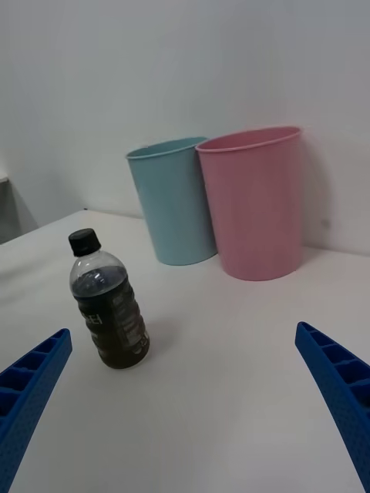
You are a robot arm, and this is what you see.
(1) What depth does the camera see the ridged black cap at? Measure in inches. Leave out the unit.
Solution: 13.0
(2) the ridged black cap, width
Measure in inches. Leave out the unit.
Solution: 1.1
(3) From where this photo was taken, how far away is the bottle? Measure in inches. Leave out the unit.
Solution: 13.4
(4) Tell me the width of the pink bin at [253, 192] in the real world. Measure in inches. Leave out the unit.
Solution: 5.6
